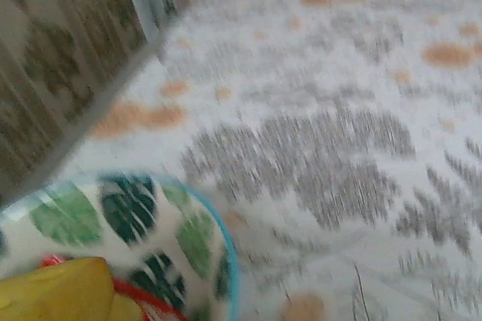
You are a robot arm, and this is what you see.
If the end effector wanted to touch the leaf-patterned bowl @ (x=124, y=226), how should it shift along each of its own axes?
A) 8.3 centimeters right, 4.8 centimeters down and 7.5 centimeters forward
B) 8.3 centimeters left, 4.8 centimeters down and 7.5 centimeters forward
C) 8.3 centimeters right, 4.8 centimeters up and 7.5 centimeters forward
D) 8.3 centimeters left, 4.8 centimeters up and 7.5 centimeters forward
B
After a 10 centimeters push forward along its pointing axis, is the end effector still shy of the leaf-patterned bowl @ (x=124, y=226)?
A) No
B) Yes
A
